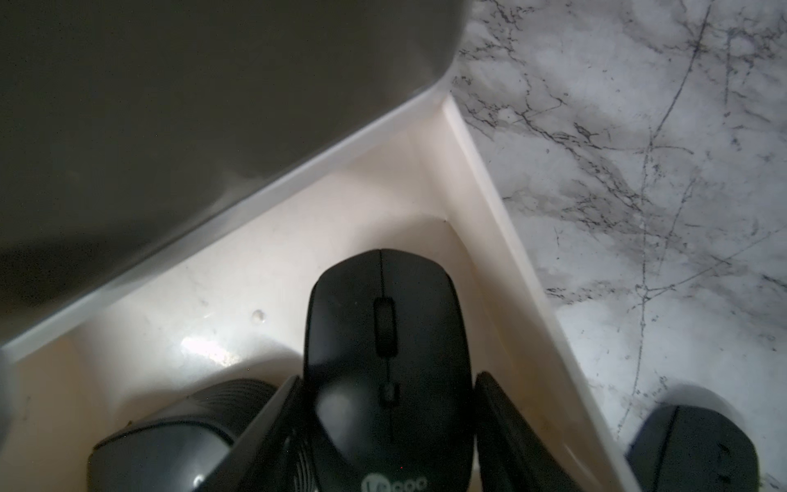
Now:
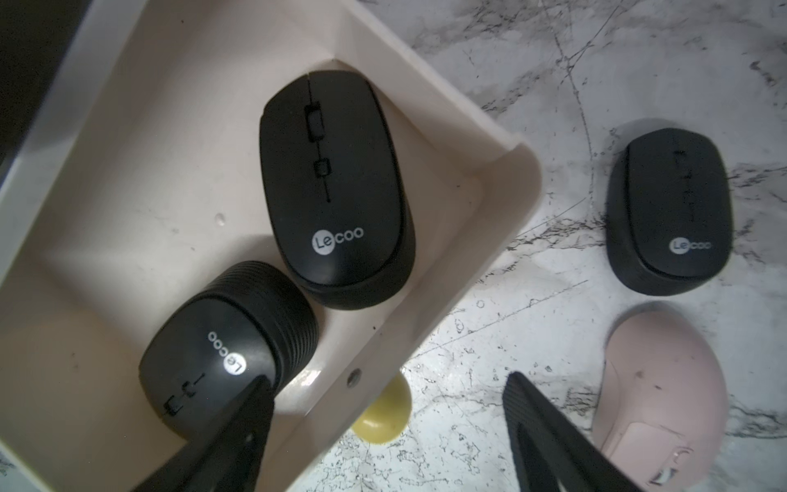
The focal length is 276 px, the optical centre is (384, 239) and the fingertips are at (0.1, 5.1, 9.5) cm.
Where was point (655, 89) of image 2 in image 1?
[717, 362]
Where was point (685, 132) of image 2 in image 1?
[733, 427]
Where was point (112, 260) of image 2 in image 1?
[125, 302]
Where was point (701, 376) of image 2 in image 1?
out of view
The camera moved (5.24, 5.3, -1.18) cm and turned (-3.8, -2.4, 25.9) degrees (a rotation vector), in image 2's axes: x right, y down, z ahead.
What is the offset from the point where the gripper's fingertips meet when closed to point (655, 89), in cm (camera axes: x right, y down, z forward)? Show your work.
Match in image 1: (717, 362)
Lens distortion: small
With the camera's turn undone = (717, 362) rotated by (3.8, 2.4, -25.9) degrees = (761, 182)
Shift in x = 761 − 655 = 106 px
Pixels from centre = 761 − 384 = 377 px
Depth = (focal length × move right − pixels from centre × move ahead) / shift = (276 × 5.24 − 377 × (-1.18)) / 106 = (1446.24 − (-444.86)) / 106 = 1891.1 / 106 = 17.8 cm
Right of the camera ≈ 17.6 cm
Down from the camera ≈ -9.0 cm
Offset = (right, down, depth) − fingertips = (17.6, -9.0, 17.8) − (0.1, 5.1, 9.5) = (17.5, -14.1, 8.3) cm
Between the fingers? no
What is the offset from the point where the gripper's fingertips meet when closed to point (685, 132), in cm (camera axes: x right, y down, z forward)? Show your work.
Match in image 1: (733, 427)
Lens distortion: small
With the camera's turn undone = (733, 427) rotated by (3.8, 2.4, -25.9) degrees = (802, 236)
Shift in x = 802 − 685 = 117 px
Pixels from centre = 802 − 384 = 418 px
Depth = (focal length × move right − pixels from centre × move ahead) / shift = (276 × 5.24 − 418 × (-1.18)) / 117 = (1446.24 − (-493.24)) / 117 = 1939.48 / 117 = 16.6 cm
Right of the camera ≈ 18.2 cm
Down from the camera ≈ -6.0 cm
Offset = (right, down, depth) − fingertips = (18.2, -6.0, 16.6) − (0.1, 5.1, 9.5) = (18.1, -11.1, 7.1) cm
Between the fingers? no
